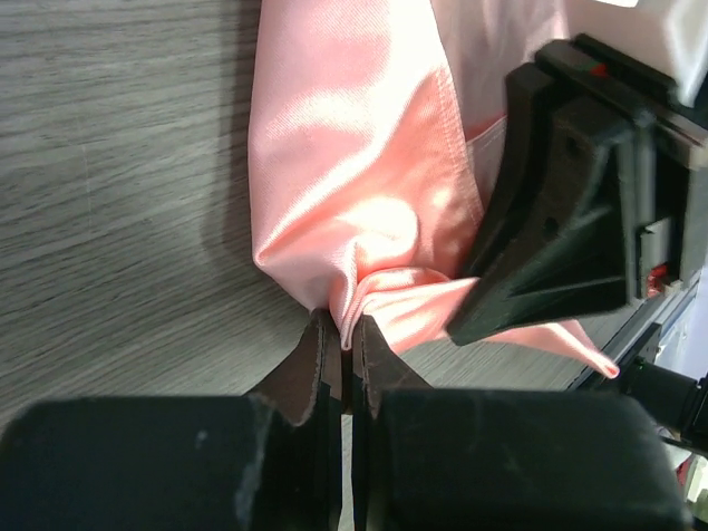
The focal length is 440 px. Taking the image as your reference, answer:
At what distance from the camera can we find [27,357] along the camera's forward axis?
110 mm

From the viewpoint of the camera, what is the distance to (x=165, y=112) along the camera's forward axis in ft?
0.387

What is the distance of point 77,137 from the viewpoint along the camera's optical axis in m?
0.106

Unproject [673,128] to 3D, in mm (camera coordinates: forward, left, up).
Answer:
(122, -90, 39)

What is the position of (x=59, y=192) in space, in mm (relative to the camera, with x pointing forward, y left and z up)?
(106, 72, 18)

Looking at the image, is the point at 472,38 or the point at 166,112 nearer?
the point at 166,112

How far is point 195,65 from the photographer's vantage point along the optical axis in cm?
12.0

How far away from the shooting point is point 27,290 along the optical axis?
0.107 m

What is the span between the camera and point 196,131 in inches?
4.91

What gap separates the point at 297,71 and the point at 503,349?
0.743 ft

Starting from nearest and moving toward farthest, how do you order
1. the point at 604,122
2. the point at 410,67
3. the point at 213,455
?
the point at 213,455 → the point at 604,122 → the point at 410,67

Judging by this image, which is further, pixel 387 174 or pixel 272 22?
pixel 387 174

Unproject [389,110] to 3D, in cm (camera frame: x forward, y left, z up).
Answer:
(14.8, -1.2, 5.2)

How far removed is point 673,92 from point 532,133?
4.4 cm

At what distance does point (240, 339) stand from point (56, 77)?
9.1 cm

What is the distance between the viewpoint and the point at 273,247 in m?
0.136

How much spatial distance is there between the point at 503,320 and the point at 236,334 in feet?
0.380

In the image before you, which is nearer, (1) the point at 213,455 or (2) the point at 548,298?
(1) the point at 213,455

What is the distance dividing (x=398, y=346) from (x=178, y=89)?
0.125 meters

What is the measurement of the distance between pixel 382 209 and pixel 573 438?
138 mm

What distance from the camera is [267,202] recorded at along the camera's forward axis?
0.133 metres

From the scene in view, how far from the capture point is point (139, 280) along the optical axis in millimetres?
124

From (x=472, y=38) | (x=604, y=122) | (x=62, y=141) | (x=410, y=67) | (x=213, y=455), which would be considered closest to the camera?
(x=213, y=455)
